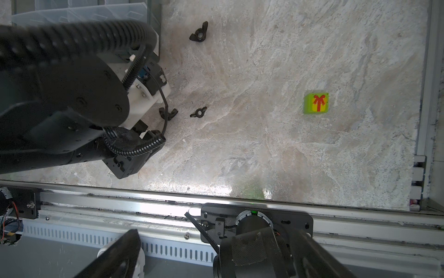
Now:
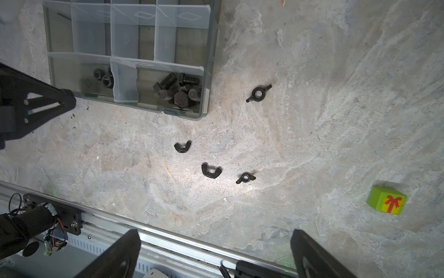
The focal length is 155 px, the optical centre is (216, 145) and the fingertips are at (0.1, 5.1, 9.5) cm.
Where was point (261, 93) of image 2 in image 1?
[202, 34]
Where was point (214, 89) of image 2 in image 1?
[164, 38]
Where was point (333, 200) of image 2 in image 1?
[276, 118]
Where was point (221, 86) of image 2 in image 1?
[170, 35]
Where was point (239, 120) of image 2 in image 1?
[188, 61]
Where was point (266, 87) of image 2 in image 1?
[204, 27]
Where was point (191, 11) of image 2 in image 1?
out of view
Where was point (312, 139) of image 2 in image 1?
[249, 65]
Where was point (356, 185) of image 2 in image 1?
[292, 99]
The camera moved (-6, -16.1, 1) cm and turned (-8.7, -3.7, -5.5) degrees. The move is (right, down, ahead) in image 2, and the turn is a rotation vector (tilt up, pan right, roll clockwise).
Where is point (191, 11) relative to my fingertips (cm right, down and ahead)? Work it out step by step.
Match in image 1: out of view, so can't triangulate
Depth ≈ 21.5 cm
Right of the camera ≈ -3.3 cm
Down from the camera ≈ -17.4 cm
From the fingertips = (right, down, depth) − fingertips = (-3.3, -17.4, 21.5) − (0.1, 5.1, 9.5) = (-3.4, -22.5, 12.0) cm
Would the fingertips close on that exact spot? no
